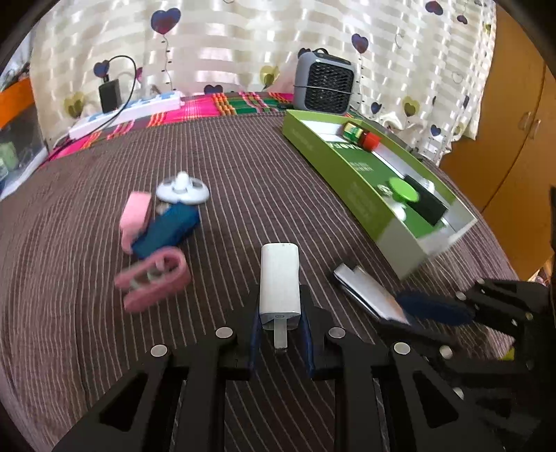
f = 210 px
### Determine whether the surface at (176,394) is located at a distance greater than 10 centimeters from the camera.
no

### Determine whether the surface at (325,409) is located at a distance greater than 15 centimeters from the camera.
no

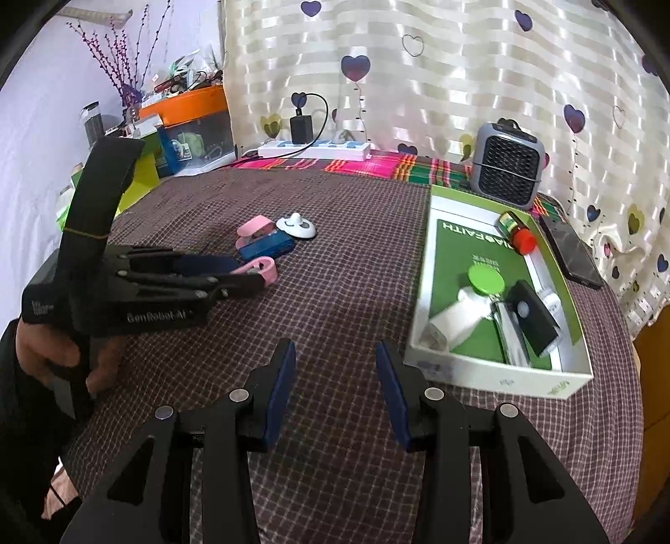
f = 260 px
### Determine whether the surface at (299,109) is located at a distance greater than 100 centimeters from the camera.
no

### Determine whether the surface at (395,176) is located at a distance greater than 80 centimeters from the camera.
no

